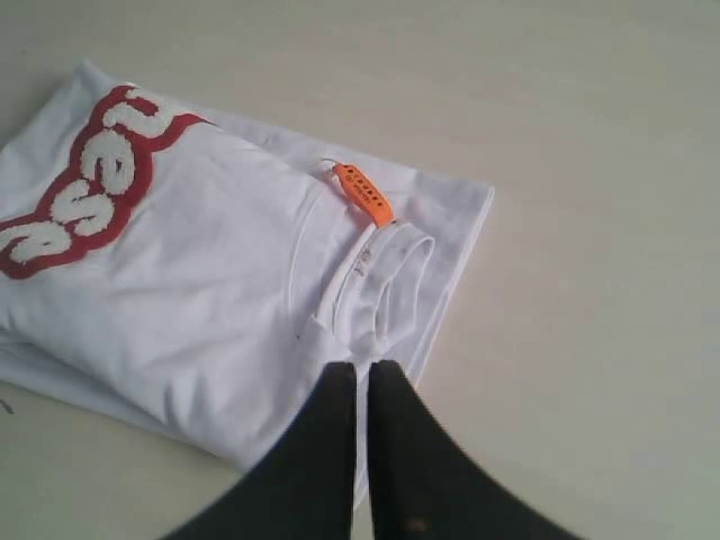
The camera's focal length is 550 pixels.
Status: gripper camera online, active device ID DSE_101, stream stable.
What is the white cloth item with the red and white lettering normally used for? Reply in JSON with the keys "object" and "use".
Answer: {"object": "white garment", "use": "being worn as clothing"}
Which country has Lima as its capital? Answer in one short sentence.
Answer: Lima is the capital of Peru.
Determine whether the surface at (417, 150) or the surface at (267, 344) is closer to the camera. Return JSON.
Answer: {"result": "surface at (267, 344)"}
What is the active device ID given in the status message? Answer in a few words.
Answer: DSE_101
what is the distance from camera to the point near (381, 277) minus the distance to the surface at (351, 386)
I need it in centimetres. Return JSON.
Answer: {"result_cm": 23}
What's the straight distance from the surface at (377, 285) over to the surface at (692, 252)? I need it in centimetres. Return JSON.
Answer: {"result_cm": 20}
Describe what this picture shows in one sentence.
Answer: A folded white garment with fuzzy white lettering on a red background and a small orange tag lies on a plain pale surface, with the dark jaws of a gripper at the bottom of the view.
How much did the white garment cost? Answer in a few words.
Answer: Can't tell from the photo.
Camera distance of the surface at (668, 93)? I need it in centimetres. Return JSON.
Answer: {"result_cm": 41}
